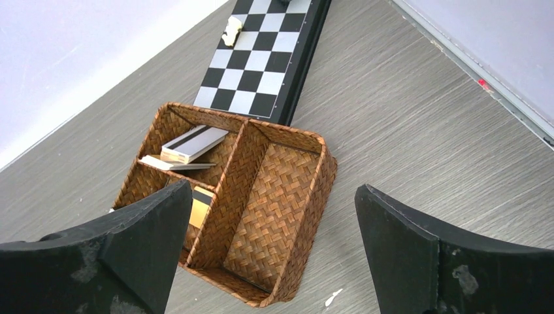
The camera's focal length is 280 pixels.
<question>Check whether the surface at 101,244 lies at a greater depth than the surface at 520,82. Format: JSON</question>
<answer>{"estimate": false}</answer>
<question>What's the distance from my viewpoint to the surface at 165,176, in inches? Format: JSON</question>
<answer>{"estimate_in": 17.7}</answer>
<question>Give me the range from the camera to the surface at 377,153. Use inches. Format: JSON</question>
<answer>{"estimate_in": 14.1}</answer>
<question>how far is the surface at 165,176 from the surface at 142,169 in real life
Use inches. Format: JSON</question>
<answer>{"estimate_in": 1.8}</answer>
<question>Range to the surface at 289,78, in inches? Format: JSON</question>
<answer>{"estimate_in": 15.6}</answer>
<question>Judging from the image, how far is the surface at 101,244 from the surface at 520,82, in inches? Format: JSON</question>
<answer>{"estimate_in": 15.8}</answer>
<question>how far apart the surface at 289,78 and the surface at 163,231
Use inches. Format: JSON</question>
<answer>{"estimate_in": 12.7}</answer>
